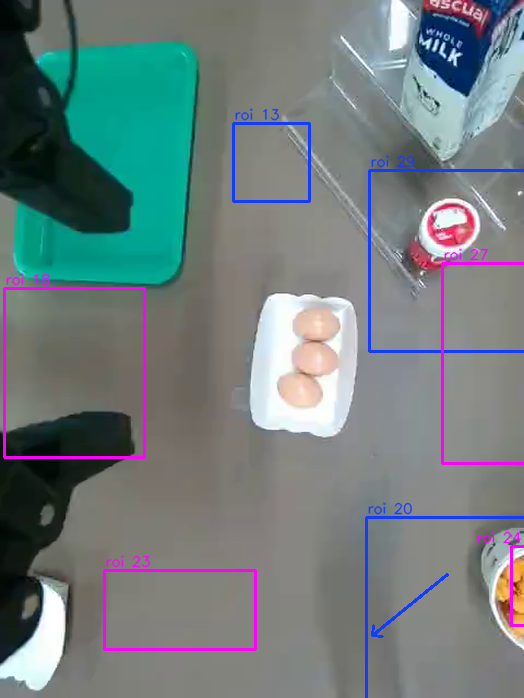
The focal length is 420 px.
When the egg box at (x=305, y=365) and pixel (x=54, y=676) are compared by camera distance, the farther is pixel (x=54, y=676).
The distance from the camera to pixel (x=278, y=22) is 56.8 centimeters.
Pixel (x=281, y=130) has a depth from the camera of 56.5 centimeters.
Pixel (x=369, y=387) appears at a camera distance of 53.5 centimeters.
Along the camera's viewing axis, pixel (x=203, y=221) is 58.5 centimeters out.
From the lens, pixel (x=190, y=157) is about 58.7 centimeters away.
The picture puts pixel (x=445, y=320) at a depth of 51.7 centimeters.
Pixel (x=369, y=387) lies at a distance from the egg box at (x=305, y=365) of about 8.9 centimeters.
